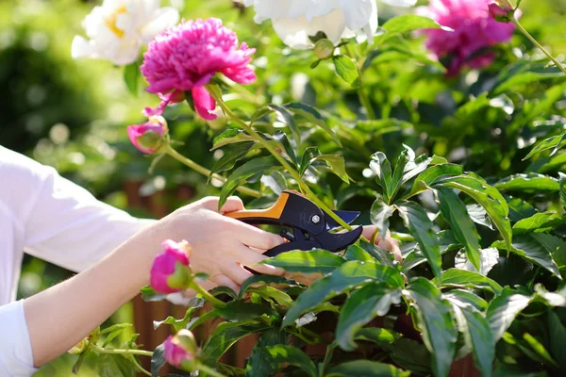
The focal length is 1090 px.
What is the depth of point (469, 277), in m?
1.23
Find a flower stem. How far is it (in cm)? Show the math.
Position in the image: (277, 157)
Opposite edges: (208, 86), (347, 229)
Span in pixels = sqrt((347 - 208)^2 + (229 - 86)^2) = 199 px
True span ≈ 24.3 cm
Depth = focal length * true span / span in pixels = 1090 * 24.3 / 199 = 133.1 cm
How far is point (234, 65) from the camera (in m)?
1.31
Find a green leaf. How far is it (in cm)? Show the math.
Position in the image: (341, 286)
Opposite edges: (283, 319), (389, 267)
Span in pixels = sqrt((389 - 283)^2 + (319 - 267)^2) = 118 px
True span ≈ 12.3 cm
Depth = focal length * true span / span in pixels = 1090 * 12.3 / 118 = 113.6 cm
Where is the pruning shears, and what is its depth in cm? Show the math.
Position in the image: (302, 224)
Opposite edges: (226, 214), (360, 235)
Span in pixels = sqrt((360 - 226)^2 + (235 - 214)^2) = 136 px
True span ≈ 16.7 cm
Depth = focal length * true span / span in pixels = 1090 * 16.7 / 136 = 133.8 cm
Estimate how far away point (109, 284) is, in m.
1.33
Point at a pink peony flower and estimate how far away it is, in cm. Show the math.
Position in the image: (194, 63)
Opposite edges: (147, 80), (246, 44)
Span in pixels = sqrt((246 - 147)^2 + (80 - 44)^2) = 105 px
True span ≈ 12.6 cm
Depth = focal length * true span / span in pixels = 1090 * 12.6 / 105 = 130.8 cm
